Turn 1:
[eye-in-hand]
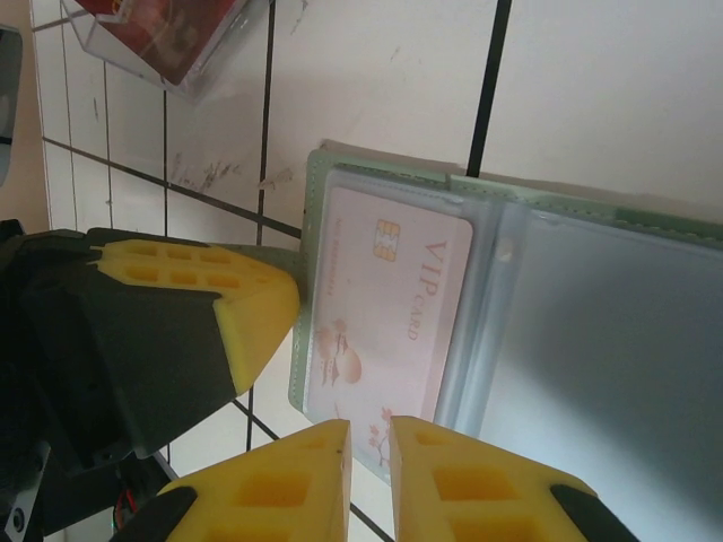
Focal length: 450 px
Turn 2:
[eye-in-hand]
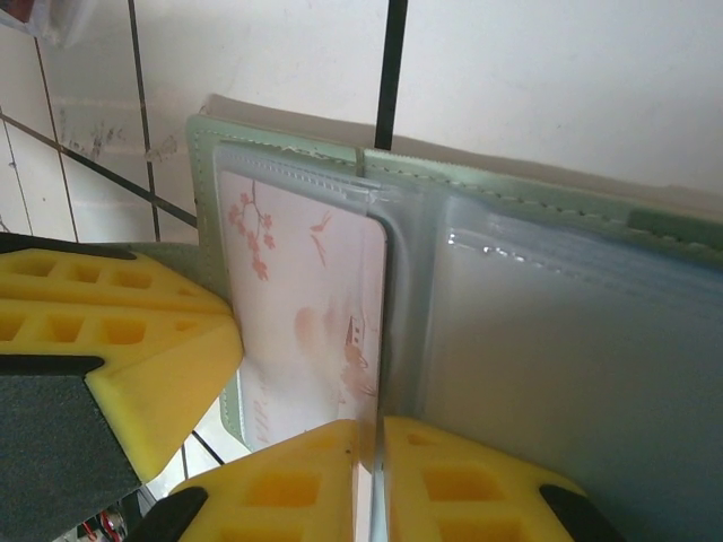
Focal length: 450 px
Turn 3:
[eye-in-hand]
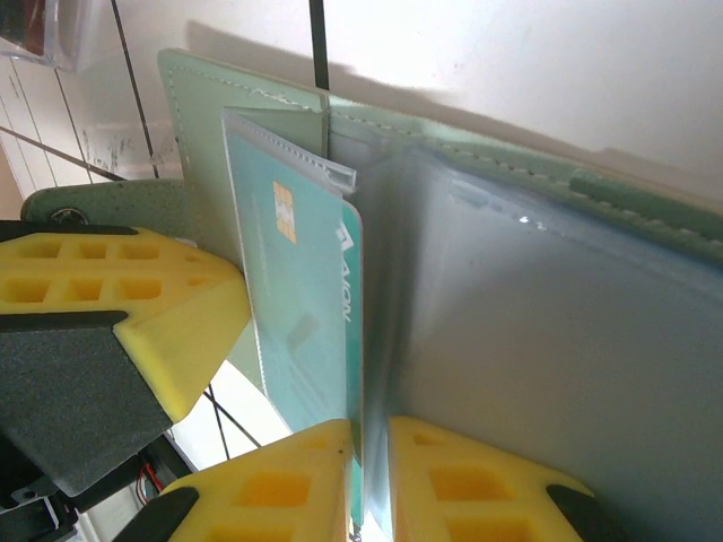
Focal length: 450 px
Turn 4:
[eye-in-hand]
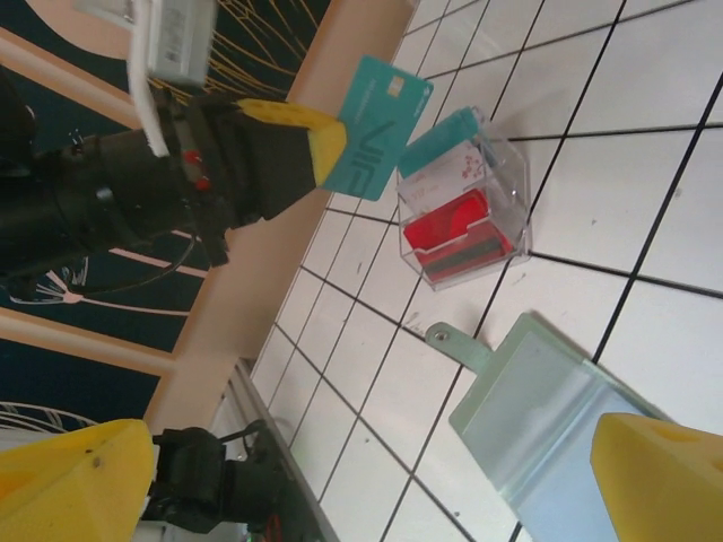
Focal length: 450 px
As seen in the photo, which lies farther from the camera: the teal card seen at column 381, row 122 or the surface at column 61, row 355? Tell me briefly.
The surface at column 61, row 355.

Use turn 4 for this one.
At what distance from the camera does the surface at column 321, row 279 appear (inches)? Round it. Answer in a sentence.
It's about 25 in away.

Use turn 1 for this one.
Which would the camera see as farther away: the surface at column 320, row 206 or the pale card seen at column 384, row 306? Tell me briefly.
the surface at column 320, row 206

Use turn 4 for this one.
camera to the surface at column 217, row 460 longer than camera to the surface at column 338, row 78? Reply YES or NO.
NO.

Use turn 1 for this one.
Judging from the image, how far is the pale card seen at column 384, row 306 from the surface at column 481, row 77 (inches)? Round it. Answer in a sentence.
It's about 3 in.

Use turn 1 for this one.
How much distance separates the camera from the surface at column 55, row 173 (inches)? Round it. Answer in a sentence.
The surface at column 55, row 173 sits about 17 in away.

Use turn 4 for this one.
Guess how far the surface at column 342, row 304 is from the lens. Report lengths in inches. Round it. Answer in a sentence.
The depth is 22 in.

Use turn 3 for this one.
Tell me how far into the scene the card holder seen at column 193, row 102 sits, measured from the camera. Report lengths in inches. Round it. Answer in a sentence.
It's about 4 in away.

